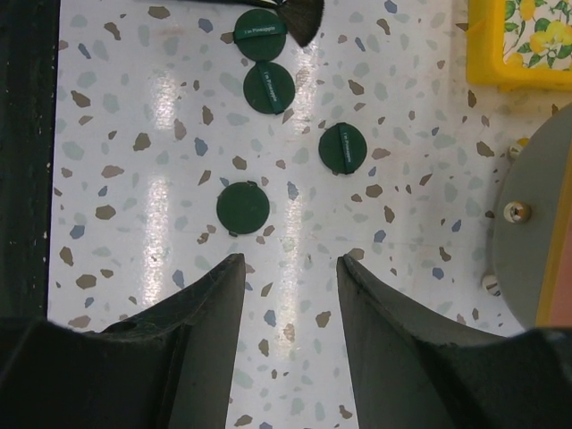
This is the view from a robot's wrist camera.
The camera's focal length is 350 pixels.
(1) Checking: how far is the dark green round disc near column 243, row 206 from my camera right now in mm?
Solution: 356 mm
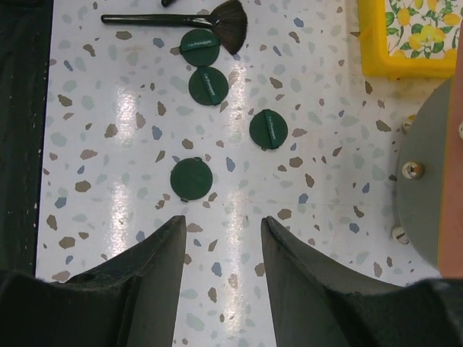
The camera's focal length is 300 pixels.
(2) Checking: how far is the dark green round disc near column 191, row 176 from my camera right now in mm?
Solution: 380 mm
